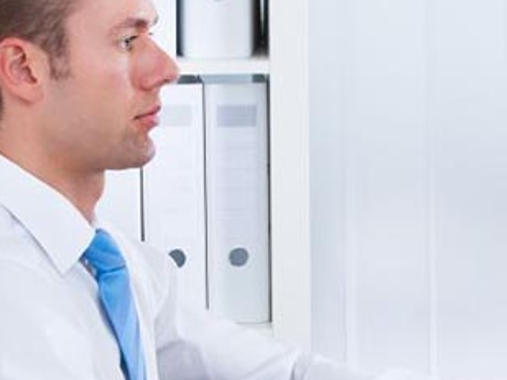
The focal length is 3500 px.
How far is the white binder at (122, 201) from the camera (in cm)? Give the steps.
Opposite edges: (136, 169), (138, 241)
Actual size ≈ 9.9 cm
Size in pixels = √((138 − 136)² + (241 − 169)²) = 72 px
Distance = focal length × actual size / size in pixels = 3500 × 9.9 / 72 = 481.2 cm
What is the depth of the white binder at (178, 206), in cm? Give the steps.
Opposite edges: (188, 83), (191, 297)
Actual size ≈ 29.7 cm
Size in pixels = √((191 − 188)² + (297 − 83)²) = 214 px
Distance = focal length × actual size / size in pixels = 3500 × 29.7 / 214 = 485.7 cm
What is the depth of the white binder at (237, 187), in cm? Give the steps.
Opposite edges: (236, 80), (239, 322)
Actual size ≈ 33.6 cm
Size in pixels = √((239 − 236)² + (322 − 80)²) = 242 px
Distance = focal length × actual size / size in pixels = 3500 × 33.6 / 242 = 486.0 cm
